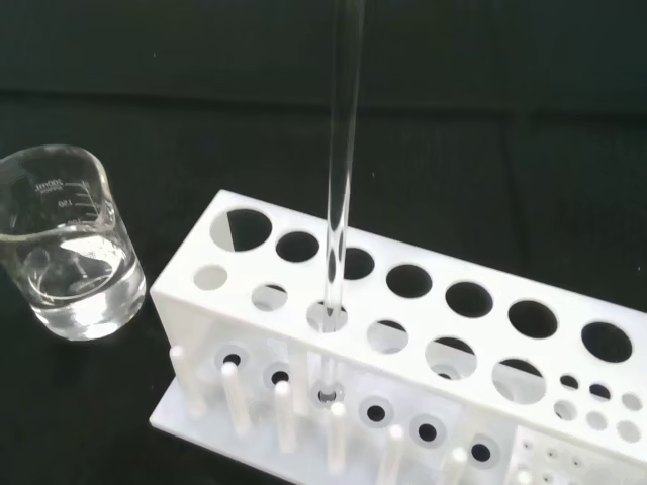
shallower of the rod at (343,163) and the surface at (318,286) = rod at (343,163)
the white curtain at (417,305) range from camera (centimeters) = no white curtain in view
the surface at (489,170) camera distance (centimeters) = 46
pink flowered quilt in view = no
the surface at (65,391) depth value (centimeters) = 35
